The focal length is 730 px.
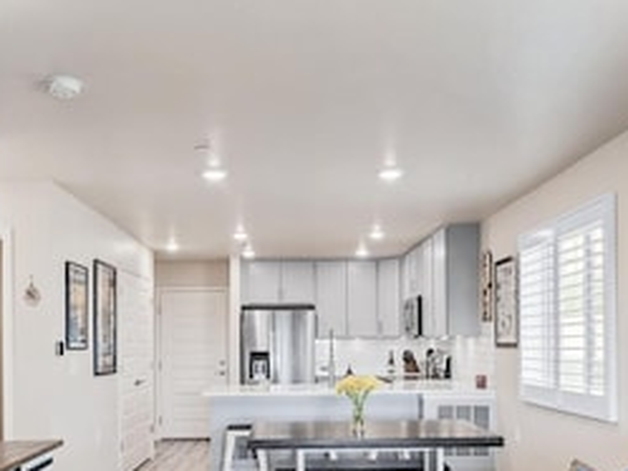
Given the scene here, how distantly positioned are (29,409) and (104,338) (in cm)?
131

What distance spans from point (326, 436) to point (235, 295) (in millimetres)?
4618

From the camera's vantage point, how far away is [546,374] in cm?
498

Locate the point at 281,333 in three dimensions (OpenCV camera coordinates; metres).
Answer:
(-0.40, 1.19, 8.64)

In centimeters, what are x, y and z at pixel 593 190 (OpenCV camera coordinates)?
(163, -24, 438)

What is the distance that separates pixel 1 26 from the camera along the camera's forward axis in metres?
2.57

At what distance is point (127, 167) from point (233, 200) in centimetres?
113

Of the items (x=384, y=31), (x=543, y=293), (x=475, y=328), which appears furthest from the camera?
(x=475, y=328)

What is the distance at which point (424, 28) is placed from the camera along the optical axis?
264 cm

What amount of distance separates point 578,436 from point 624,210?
4.66 feet

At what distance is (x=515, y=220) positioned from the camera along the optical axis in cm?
578

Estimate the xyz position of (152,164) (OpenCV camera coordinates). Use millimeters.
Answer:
(-969, -403, 4439)

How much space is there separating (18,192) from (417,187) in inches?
106

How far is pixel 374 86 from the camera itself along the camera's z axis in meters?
3.17

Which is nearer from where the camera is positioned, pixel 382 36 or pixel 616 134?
pixel 382 36

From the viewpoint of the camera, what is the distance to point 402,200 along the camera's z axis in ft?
18.4

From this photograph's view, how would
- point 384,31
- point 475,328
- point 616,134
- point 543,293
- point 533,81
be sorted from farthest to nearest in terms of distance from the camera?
point 475,328
point 543,293
point 616,134
point 533,81
point 384,31

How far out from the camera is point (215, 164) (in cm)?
443

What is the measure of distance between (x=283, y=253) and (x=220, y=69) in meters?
5.61

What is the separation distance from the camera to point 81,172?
183 inches

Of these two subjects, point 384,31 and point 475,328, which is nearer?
point 384,31

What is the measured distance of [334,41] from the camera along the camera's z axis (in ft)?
8.90

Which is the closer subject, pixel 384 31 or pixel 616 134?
pixel 384 31
